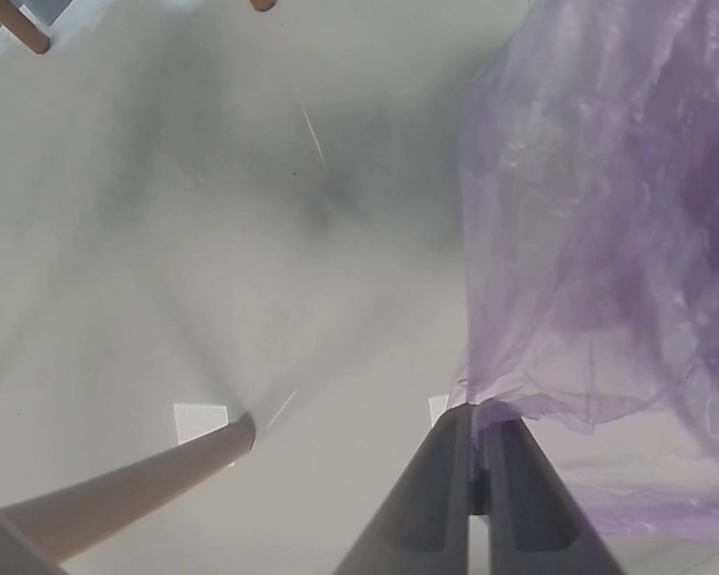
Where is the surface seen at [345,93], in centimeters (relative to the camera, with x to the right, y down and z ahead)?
(-2.1, -18.2, 32.3)

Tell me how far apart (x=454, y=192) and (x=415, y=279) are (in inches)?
3.36

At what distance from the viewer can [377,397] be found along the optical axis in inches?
12.04

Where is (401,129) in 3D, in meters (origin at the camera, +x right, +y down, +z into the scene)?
(0.034, -0.144, 0.315)

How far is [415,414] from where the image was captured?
0.30 m

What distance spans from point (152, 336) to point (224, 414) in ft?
0.32

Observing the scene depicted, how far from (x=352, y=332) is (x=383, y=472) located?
0.398 ft

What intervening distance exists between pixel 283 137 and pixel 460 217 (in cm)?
18.1

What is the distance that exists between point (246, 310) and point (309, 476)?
148mm

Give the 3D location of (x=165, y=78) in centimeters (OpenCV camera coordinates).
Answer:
(-22.3, -21.0, 35.1)

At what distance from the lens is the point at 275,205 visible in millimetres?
327

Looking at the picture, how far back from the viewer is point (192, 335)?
1.088ft

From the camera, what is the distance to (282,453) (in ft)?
1.03

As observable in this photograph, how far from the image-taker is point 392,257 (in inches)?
12.30

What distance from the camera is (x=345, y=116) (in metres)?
0.32

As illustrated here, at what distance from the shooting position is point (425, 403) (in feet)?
0.99

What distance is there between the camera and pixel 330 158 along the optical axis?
0.32 meters

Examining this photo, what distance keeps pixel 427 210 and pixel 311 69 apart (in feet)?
0.61
